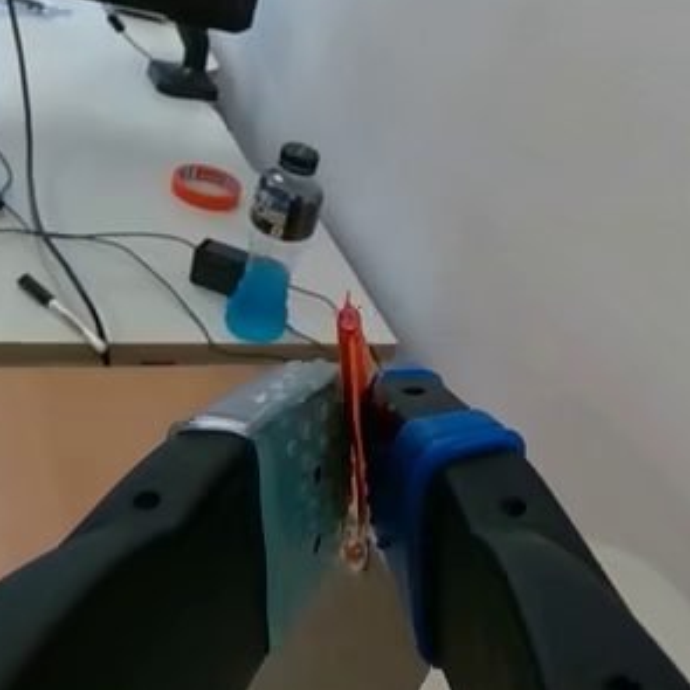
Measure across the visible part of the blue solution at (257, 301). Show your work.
Actual size ≈ 9.3 cm
Endpoints: (255, 342), (260, 258)
Apparent size = sqrt((260 - 255)^2 + (342 - 258)^2) = 84 px
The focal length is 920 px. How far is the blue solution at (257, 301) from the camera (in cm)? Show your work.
Distance from the camera = focal length * actual size / apparent size = 920 * 9.3 / 84 = 101.9 cm
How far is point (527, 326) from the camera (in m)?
0.928
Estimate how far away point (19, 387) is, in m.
0.844
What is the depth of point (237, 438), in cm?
10.2
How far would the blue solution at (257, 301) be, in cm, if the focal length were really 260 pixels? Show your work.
Distance from the camera = focal length * actual size / apparent size = 260 * 9.3 / 84 = 28.8 cm
